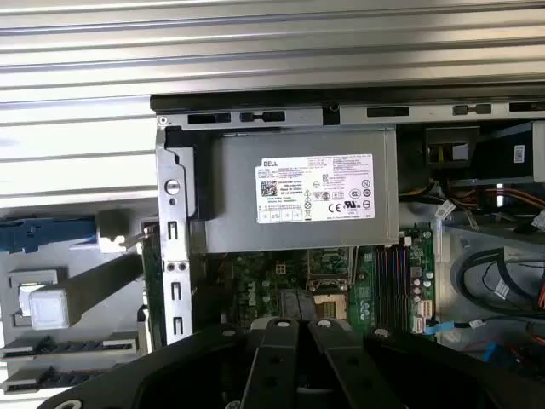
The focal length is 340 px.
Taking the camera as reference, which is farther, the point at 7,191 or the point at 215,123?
the point at 7,191

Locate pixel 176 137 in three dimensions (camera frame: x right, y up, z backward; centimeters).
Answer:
(-6.0, 4.4, -20.9)

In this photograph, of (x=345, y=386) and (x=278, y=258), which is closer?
(x=345, y=386)

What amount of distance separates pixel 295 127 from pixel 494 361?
0.33m

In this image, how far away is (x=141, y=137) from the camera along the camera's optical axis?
0.37 meters

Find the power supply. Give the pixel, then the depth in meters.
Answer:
(298, 192), 0.223 meters

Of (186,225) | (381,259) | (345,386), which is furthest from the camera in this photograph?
(381,259)

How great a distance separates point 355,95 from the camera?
0.690 feet

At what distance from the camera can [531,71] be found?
0.37 metres

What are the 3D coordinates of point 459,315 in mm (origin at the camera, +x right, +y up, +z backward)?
(216, -124, -387)

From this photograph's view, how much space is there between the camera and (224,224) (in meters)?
0.22

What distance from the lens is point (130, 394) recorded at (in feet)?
0.26

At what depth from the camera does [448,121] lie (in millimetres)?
215

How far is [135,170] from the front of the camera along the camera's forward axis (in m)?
0.37

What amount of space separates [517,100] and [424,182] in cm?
16.8

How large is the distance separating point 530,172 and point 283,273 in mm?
231

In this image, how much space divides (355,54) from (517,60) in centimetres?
18.0

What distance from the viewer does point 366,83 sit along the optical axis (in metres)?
0.37
